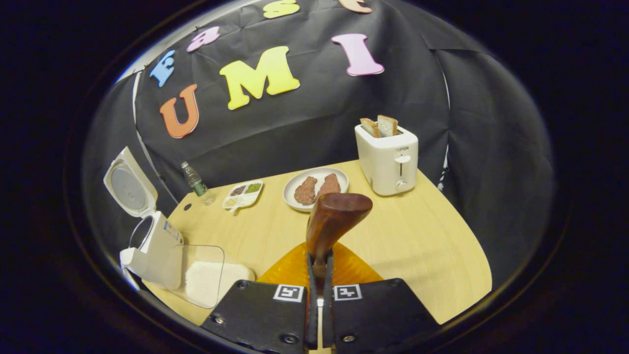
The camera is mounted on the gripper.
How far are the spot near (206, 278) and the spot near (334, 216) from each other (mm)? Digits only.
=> 403
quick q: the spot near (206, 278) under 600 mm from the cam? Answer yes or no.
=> yes
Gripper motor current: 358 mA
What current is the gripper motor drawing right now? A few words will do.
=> It's drawing 358 mA.
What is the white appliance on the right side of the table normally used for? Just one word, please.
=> Toasting
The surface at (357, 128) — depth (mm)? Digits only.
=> 453
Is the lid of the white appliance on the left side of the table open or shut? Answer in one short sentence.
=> Its lid is open.
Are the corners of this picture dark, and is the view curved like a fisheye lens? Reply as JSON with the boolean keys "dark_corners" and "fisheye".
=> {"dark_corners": true, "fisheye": true}
